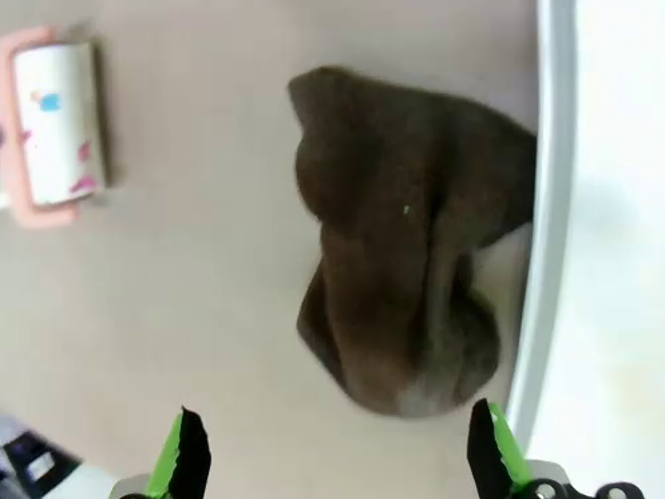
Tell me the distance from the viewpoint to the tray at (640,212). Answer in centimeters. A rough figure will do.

19 cm

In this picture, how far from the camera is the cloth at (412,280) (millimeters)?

217 mm

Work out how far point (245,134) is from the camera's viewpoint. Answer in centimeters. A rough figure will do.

27 cm

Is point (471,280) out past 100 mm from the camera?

yep

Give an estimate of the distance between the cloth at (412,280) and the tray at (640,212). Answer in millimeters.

113 mm

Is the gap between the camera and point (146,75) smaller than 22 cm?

nope

